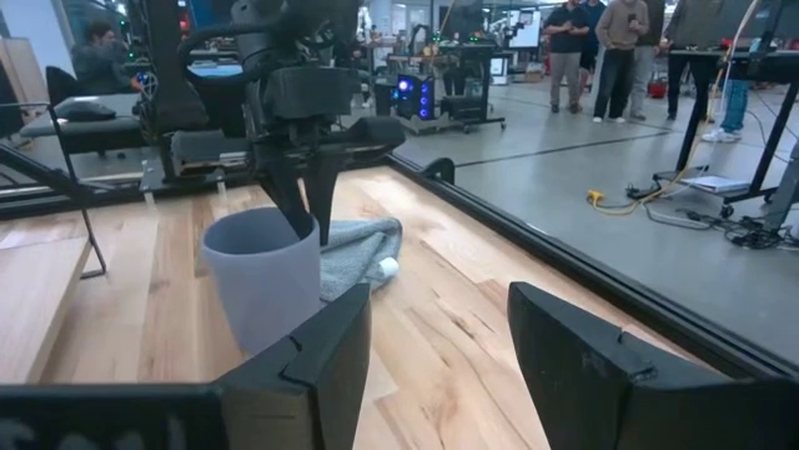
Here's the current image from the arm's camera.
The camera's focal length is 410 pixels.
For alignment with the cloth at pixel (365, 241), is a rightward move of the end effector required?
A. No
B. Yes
A

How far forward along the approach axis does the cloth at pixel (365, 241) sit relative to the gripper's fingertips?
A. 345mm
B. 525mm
A

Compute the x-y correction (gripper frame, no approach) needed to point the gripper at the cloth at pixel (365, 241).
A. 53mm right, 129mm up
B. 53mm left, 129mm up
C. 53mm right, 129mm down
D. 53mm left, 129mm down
D

